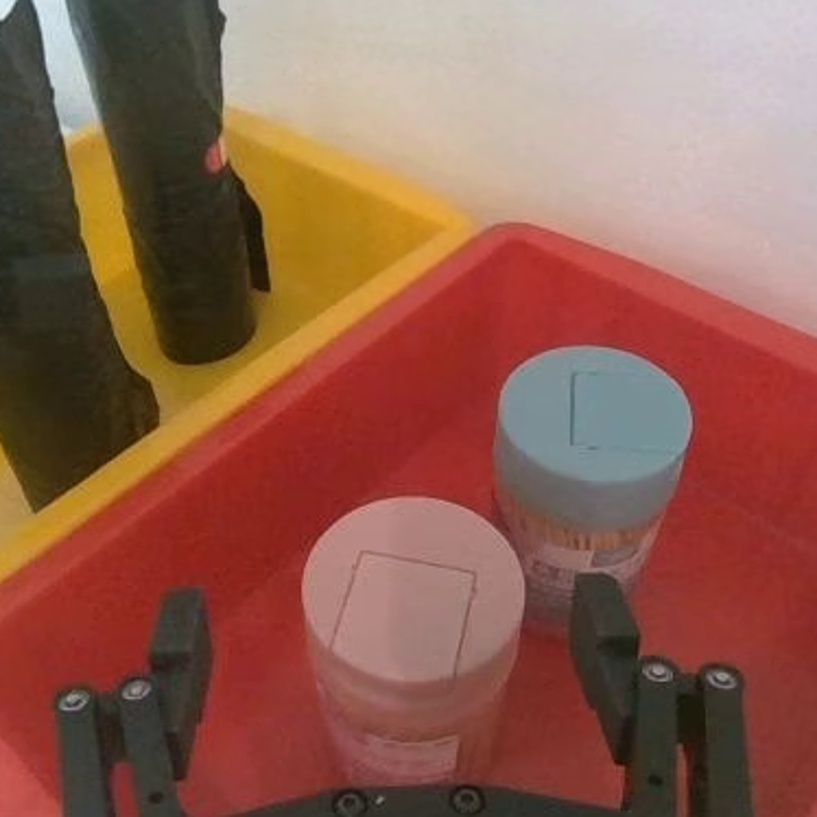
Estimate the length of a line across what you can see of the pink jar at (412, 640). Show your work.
Physical size ≈ 4.5 cm
Opposite edges: (306, 640), (518, 640)
Size in the image = 518 - 306 = 212 px
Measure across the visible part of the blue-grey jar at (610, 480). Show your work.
Physical size ≈ 4.6 cm
Opposite edges: (494, 480), (678, 480)
Size in the image = 678 - 494 = 184 px
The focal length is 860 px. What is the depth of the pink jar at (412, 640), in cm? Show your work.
Depth = focal length * physical size / size in the image = 860 * 4.5 / 212 = 18.3 cm
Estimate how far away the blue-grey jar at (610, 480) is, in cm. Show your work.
Depth = focal length * physical size / size in the image = 860 * 4.6 / 184 = 21.5 cm
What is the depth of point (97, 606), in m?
0.227
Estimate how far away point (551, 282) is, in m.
0.297
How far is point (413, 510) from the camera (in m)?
0.202
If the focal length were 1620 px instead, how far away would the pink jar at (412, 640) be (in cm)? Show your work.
Depth = focal length * physical size / size in the image = 1620 * 4.5 / 212 = 34.4 cm
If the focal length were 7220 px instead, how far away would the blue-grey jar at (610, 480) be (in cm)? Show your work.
Depth = focal length * physical size / size in the image = 7220 * 4.6 / 184 = 180.5 cm
